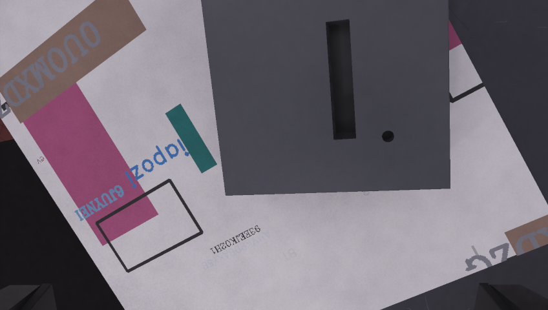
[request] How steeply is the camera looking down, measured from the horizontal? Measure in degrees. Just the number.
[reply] 73
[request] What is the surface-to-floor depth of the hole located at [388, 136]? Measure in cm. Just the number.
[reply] 0.8
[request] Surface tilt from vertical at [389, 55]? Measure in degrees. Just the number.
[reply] 90
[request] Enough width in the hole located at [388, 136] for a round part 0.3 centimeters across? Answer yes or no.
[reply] Yes
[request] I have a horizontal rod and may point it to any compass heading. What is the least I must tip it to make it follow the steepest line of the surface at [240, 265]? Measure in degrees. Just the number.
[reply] 0
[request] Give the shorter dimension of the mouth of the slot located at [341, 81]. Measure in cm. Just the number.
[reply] 1.1
